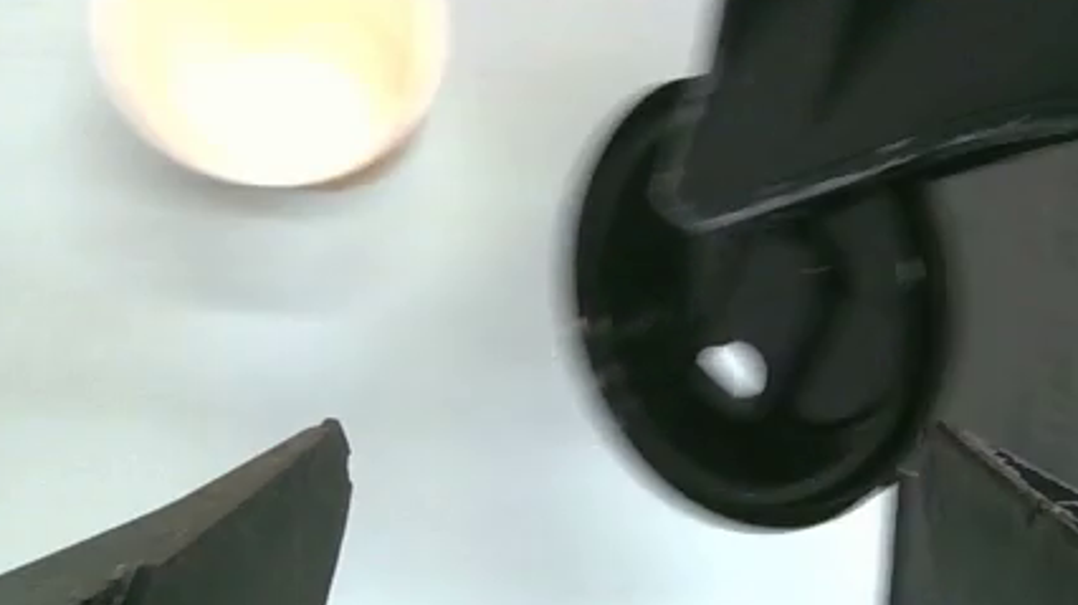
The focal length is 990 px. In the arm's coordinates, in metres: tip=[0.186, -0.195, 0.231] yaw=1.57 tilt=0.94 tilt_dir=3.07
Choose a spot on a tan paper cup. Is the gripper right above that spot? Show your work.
Tan paper cup: at (269, 8)
Spot straight below the gripper: (605, 435)
Gap right in the image ≈ -0.107 m
Gap up in the image ≈ 0.141 m
Image right, in the arm's axes = (cos(yaw), sin(yaw)) = (cos(1.57), sin(1.57)) = (0.001, 1.000)
Image up, in the arm's axes = (-sin(yaw), cos(yaw)) = (-1.000, 0.001)
Move = gap right × image right + gap up × image up = -0.107 × (0.001, 1.000) + 0.141 × (-1.000, 0.001) = (-0.141, -0.107) m
Goal = tip + move = (0.186, -0.195) + (-0.141, -0.107) = (0.045, -0.302) m
Length of the move = √((-0.141)² + (-0.107)²) = 0.177 m
Lined up (within 0.02 m)? 0.177 ≥ 0.02, so no
